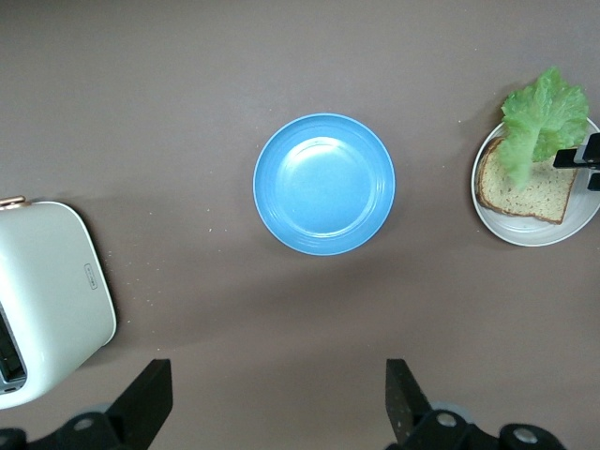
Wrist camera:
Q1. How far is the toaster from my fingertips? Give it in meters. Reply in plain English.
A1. It's 0.393 metres.

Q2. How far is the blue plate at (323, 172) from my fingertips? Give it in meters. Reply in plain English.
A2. It's 0.386 metres.

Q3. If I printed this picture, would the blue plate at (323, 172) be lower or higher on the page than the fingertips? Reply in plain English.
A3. In the picture, the blue plate at (323, 172) appears higher than the fingertips.

